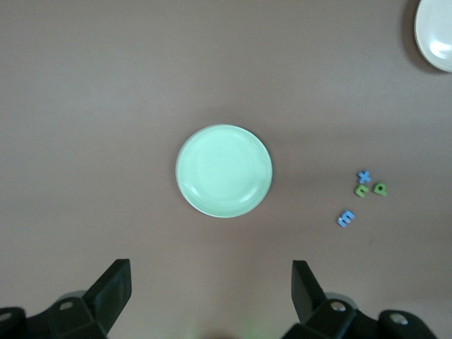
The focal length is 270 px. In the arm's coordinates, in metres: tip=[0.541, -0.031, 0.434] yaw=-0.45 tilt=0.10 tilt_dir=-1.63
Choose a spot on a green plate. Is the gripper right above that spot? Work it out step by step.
Green plate: at (223, 166)
Going straight down, the gripper lands at: (215, 165)
Offset right in the picture ≈ 0.016 m
Offset up in the picture ≈ -0.003 m
Picture right, in the arm's axes = (cos(yaw), sin(yaw)) = (cos(-0.45), sin(-0.45)) = (0.900, -0.435)
Picture up, in the arm's axes = (-sin(yaw), cos(yaw)) = (0.435, 0.900)
Move = offset right × picture right + offset up × picture up = 0.016 × (0.900, -0.435) + (-0.003) × (0.435, 0.900) = (0.013, -0.010) m
Target = tip + move = (0.541, -0.031) + (0.013, -0.010) = (0.554, -0.041) m
Distance to move = √(0.013² + (-0.010)²) = 0.016 m
Lined up (within 0.02 m)? 0.016 < 0.02, so yes
